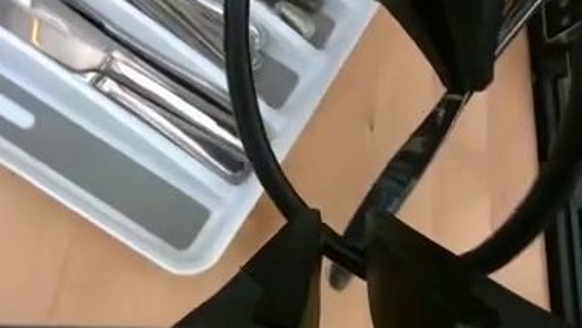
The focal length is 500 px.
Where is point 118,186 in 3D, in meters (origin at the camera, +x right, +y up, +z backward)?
(-0.109, -0.014, -0.310)

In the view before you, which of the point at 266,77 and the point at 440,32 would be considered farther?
the point at 266,77

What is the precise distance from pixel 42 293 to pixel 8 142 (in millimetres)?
95

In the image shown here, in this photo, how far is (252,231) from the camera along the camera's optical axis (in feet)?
1.069

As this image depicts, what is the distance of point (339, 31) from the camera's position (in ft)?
1.249

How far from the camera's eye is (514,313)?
0.062 meters

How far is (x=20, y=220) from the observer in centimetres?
29.3

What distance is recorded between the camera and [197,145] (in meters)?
0.320

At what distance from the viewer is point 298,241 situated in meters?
0.087

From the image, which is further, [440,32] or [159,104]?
[159,104]

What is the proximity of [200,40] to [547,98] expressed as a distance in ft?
0.959

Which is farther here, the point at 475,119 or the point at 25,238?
the point at 475,119

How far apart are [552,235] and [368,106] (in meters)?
0.174

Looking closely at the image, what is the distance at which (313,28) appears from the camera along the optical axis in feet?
1.231

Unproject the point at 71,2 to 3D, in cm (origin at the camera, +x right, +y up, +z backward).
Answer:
(-14.8, 10.9, -32.4)

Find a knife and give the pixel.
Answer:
(423,151)

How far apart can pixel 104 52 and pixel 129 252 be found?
0.131m

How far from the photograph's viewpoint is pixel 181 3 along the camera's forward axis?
0.339m
